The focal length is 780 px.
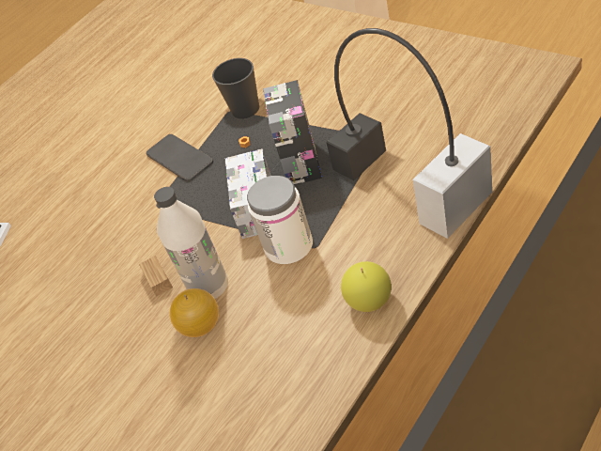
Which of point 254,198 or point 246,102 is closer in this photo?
point 254,198

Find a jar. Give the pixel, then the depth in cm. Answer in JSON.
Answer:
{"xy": [279, 219], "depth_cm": 118.3}

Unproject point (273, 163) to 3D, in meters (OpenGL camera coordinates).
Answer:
(-0.049, 0.113, -1.435)

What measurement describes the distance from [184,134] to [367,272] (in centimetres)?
58.6

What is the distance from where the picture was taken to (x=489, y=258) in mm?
2153

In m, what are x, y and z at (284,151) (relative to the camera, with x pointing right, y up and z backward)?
(-0.028, 0.126, -1.326)

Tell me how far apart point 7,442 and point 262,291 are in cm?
43.9

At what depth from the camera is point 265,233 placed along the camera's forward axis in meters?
1.212

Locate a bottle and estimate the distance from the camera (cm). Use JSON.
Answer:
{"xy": [189, 244], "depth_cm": 115.4}

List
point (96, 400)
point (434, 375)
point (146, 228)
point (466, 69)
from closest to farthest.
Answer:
point (96, 400) < point (146, 228) < point (466, 69) < point (434, 375)

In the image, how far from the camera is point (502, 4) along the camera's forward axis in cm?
292.2

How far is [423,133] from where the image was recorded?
1.406 meters

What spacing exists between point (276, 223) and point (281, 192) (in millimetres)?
48

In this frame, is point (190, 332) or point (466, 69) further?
point (466, 69)

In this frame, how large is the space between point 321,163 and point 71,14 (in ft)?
8.384

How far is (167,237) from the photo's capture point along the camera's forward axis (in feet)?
3.755

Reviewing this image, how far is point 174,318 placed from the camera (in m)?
1.171

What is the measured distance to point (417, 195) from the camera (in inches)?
47.63

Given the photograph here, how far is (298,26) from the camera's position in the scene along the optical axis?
5.638 feet
